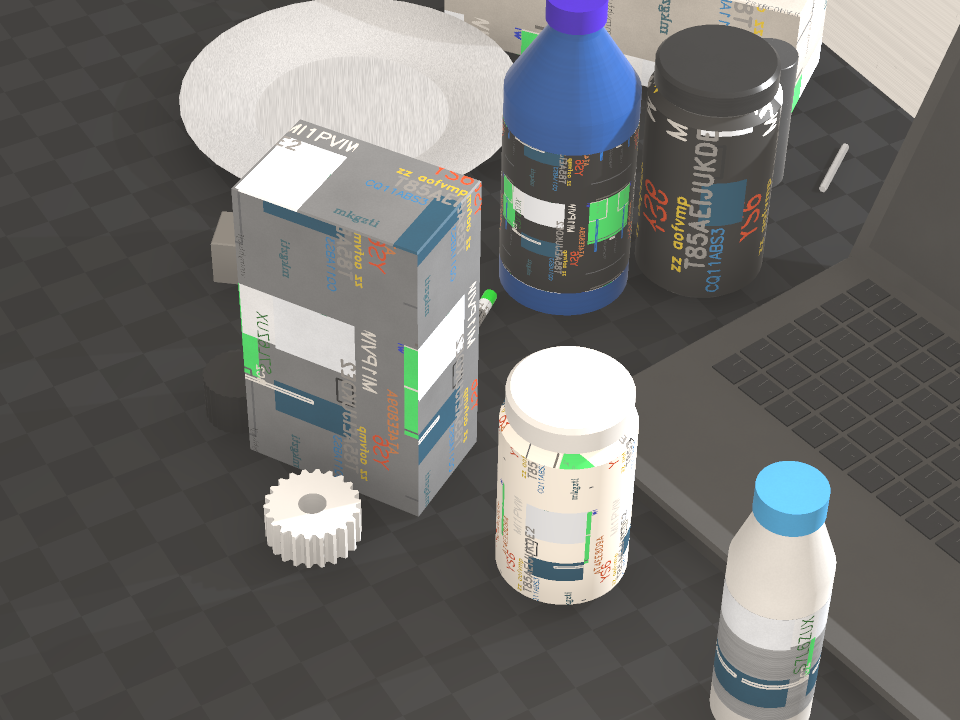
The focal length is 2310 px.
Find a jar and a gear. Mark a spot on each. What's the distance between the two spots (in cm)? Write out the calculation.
Jar: pixel (708, 160), depth ≈ 114.8 cm
Gear: pixel (313, 518), depth ≈ 106.8 cm
Gap in the image plane ≈ 25.7 cm
Depth gap = 114.8 − 106.8 = 8.0 cm
Straight-line distance = √(gap in the image plane² + depth gap²) = √(25.7² + 8.0²) = 26.9 cm
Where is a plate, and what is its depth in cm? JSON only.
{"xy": [349, 83], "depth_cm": 134.7}
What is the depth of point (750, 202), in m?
1.174
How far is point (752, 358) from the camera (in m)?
1.163
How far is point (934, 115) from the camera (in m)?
1.184
